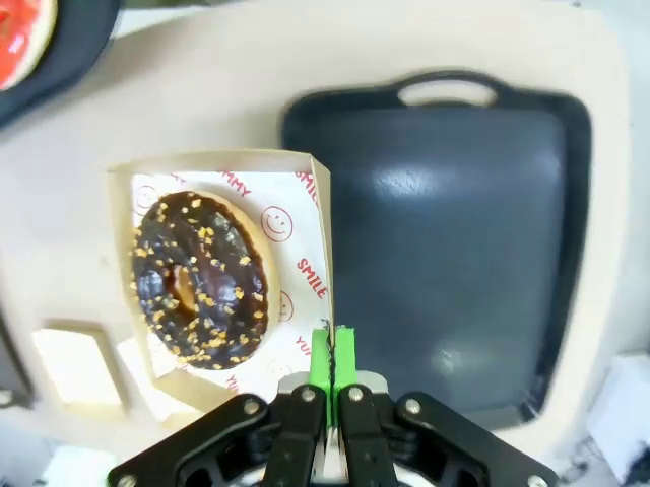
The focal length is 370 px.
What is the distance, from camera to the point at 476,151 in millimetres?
304

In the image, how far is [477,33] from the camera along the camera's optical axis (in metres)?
0.274

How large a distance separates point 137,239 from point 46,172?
0.292m

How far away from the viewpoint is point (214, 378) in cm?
20.7

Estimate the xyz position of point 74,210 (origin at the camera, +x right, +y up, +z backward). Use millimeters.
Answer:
(-283, 46, -346)

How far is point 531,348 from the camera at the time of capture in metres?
0.371

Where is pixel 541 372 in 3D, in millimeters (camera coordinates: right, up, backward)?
(259, -146, -374)

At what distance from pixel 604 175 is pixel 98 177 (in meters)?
0.537

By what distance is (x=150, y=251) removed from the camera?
0.556ft

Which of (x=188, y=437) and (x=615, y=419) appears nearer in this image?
(x=188, y=437)

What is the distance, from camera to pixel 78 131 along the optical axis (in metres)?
0.317

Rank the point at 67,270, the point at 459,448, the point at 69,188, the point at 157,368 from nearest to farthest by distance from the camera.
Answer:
1. the point at 459,448
2. the point at 157,368
3. the point at 69,188
4. the point at 67,270

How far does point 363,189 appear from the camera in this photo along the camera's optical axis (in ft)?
1.051

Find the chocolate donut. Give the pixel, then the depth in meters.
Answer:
(198, 277), 0.167 meters

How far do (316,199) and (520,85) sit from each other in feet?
0.858

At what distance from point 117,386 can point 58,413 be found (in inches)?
7.87

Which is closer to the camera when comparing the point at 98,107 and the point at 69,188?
the point at 98,107

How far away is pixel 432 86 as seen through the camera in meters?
0.285
